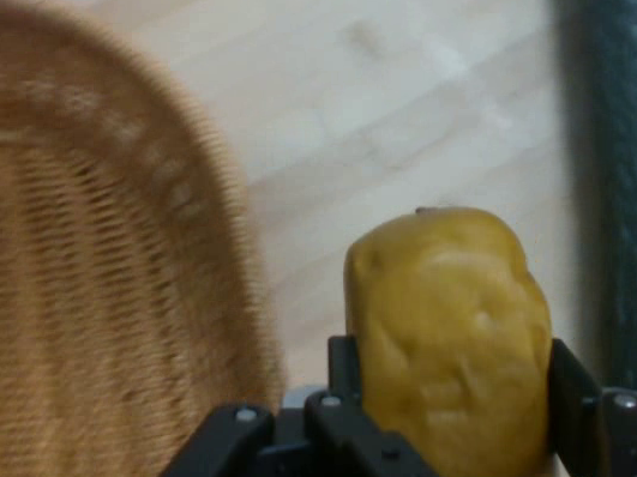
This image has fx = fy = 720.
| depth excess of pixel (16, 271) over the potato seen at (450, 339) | 18 centimeters. |
